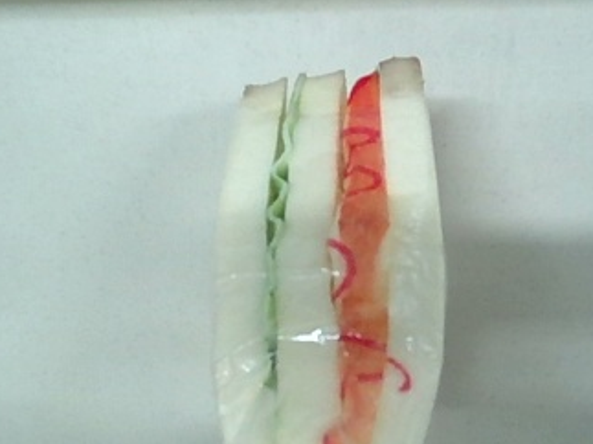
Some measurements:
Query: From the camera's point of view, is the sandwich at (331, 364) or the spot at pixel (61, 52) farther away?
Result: spot at pixel (61, 52)
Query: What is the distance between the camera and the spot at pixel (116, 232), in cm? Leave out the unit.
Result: 24.8
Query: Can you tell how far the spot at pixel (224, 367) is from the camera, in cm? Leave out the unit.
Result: 14.9
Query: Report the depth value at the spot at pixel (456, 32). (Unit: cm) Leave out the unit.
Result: 22.1
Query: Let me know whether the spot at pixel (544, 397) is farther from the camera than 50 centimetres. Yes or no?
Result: No
